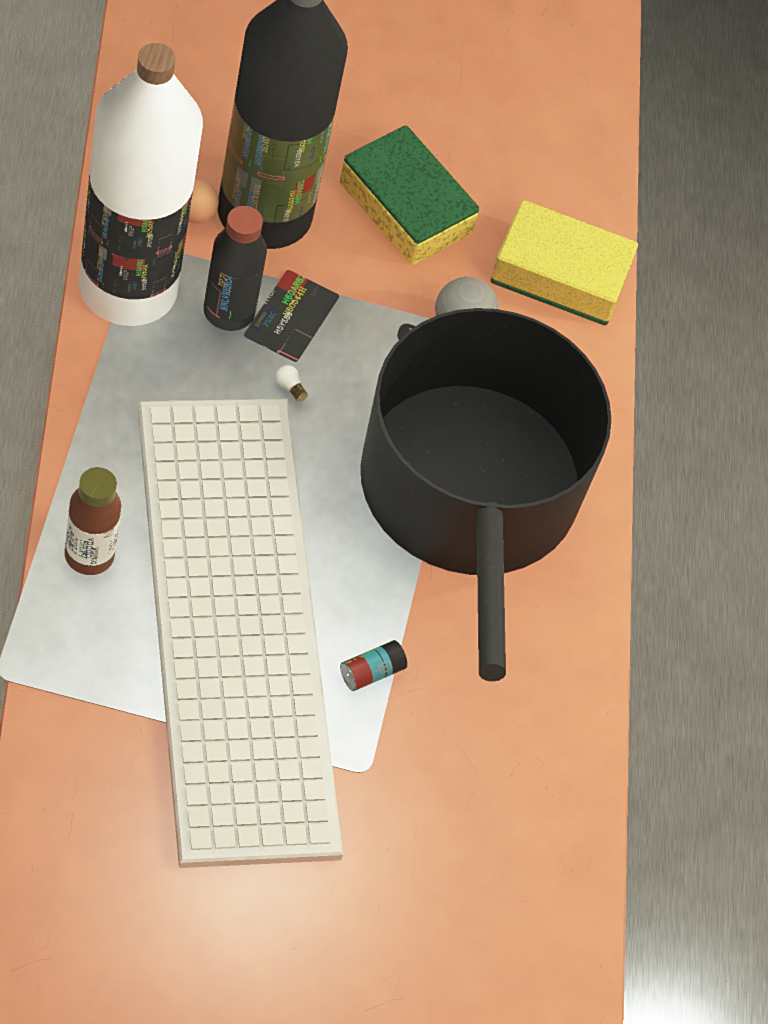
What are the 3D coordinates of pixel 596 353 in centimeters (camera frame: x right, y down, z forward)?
(19.1, -14.3, 264.1)

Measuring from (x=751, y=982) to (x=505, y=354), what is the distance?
905 mm

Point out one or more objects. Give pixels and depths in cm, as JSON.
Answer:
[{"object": "pot", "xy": [483, 443], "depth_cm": 256.6}]

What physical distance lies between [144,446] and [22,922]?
443 mm

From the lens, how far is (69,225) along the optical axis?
11.524 feet

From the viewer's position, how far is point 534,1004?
2.303 meters

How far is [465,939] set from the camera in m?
2.323

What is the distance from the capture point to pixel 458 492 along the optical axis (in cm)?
253.5

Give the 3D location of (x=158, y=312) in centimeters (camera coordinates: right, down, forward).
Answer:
(-19.8, -17.5, 257.9)

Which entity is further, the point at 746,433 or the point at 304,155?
the point at 746,433

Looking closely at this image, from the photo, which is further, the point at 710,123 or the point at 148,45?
the point at 710,123

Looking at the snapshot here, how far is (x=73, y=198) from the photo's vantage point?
11.595 ft

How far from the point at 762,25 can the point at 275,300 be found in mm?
1435

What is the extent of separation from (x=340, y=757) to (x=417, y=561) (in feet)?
0.661

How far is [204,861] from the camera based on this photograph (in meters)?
2.310

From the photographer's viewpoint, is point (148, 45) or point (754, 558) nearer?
point (148, 45)

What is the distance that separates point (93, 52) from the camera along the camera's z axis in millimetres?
3656

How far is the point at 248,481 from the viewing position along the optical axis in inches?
98.20
